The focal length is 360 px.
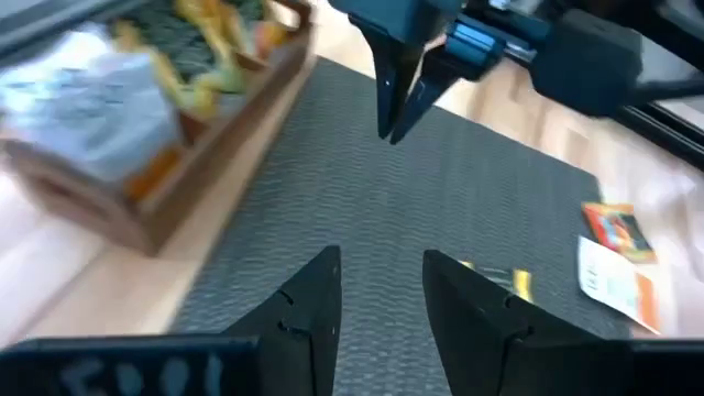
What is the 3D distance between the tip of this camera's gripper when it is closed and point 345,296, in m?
0.154

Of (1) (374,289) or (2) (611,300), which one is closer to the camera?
(1) (374,289)

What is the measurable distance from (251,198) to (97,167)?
0.347 feet

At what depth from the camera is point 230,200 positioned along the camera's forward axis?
266 mm

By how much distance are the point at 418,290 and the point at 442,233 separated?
0.060 metres

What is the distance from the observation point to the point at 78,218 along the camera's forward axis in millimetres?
217

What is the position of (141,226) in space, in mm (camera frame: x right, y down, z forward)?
(-119, 14, 196)

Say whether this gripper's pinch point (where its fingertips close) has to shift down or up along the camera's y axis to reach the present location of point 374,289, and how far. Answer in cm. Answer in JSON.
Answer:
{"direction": "down", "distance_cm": 4.6}

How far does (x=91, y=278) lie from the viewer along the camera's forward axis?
0.212 m

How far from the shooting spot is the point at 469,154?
374 millimetres

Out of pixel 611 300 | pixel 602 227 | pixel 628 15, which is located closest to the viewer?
pixel 611 300

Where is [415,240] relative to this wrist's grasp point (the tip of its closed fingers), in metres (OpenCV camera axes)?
(0.040, 0.013, 0.188)

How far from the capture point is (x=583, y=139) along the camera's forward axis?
460mm

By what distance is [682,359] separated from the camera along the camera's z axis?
1.43 inches

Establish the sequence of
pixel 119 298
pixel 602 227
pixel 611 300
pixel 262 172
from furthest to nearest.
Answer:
pixel 602 227, pixel 611 300, pixel 262 172, pixel 119 298

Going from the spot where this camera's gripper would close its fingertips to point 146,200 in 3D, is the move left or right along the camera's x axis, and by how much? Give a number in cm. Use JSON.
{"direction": "left", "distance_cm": 12.5}

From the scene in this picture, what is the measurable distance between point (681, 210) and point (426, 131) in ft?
1.157

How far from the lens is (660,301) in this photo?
34.6 cm

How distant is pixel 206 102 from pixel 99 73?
0.065 metres

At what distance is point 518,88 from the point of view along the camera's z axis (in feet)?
1.555

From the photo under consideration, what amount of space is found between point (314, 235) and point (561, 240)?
9.76 inches

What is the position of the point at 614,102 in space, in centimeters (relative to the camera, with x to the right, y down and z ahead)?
(10.1, -3.9, 13.8)

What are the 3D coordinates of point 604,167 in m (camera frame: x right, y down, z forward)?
(0.311, -0.042, 0.439)

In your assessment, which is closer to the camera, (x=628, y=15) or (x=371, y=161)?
(x=371, y=161)

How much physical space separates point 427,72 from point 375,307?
0.163m

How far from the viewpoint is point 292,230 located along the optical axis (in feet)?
0.881

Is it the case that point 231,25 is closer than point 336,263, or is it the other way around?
point 336,263
